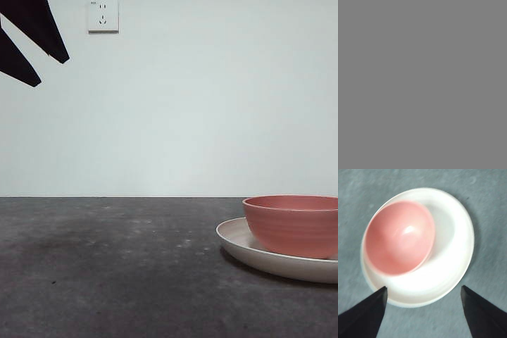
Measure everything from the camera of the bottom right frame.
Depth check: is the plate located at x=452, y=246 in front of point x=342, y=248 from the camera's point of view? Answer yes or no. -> Yes
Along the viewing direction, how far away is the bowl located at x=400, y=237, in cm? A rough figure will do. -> 30 cm
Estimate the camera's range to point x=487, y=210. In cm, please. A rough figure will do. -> 27 cm
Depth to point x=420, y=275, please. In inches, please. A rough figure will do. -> 11 in
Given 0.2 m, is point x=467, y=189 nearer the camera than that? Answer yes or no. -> No
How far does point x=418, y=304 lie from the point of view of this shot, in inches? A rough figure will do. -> 10 in
